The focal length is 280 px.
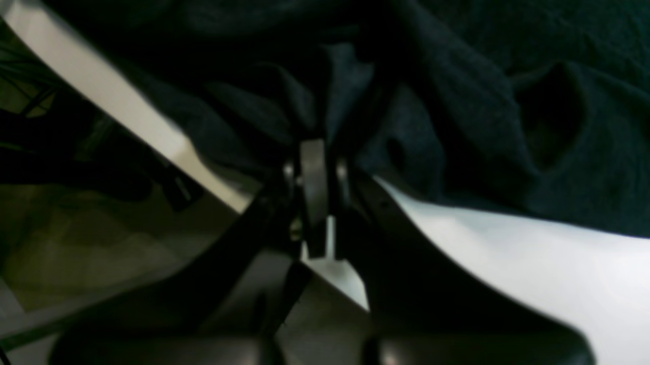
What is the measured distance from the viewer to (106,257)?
3.500ft

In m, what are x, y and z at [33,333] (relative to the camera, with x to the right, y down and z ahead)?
(-0.141, 0.073, 0.131)

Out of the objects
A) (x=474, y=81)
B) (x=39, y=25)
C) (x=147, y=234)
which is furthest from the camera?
(x=147, y=234)

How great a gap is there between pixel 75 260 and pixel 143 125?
51.52 inches

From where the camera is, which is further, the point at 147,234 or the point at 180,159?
the point at 147,234

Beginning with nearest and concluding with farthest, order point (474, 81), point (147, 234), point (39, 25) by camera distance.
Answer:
point (474, 81) → point (39, 25) → point (147, 234)

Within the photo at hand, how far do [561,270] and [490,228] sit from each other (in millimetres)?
41

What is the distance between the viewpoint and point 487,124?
130mm

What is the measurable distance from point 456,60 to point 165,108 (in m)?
0.157

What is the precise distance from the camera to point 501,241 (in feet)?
0.486

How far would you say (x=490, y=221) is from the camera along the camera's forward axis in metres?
0.148

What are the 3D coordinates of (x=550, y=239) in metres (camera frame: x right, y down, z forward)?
(0.118, 0.030, 0.145)

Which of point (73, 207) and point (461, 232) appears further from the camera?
point (73, 207)

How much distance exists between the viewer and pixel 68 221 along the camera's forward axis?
1.104 meters

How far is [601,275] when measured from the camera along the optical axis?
0.140m

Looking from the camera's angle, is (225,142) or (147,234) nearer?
(225,142)

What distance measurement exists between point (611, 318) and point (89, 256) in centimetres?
144.1

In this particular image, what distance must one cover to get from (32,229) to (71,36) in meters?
1.427

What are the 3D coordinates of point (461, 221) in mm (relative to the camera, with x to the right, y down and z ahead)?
(72, 21, 147)

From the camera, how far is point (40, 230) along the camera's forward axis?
3.664 feet

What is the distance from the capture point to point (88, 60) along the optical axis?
0.180 meters

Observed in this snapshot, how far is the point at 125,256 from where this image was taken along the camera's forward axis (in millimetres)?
1055

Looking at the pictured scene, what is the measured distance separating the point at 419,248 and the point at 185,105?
0.484ft
